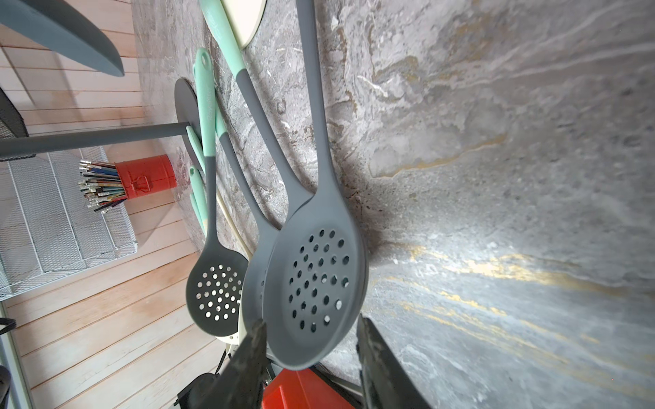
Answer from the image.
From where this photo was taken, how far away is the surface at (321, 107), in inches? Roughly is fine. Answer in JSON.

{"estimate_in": 6}

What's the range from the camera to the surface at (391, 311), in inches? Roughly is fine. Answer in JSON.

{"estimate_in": 7}

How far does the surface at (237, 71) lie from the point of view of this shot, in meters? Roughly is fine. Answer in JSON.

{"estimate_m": 0.21}

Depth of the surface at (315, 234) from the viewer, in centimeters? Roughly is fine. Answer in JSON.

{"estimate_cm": 17}

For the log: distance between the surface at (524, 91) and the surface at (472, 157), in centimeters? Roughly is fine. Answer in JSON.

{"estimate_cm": 3}

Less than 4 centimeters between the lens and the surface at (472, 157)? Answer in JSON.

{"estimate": false}

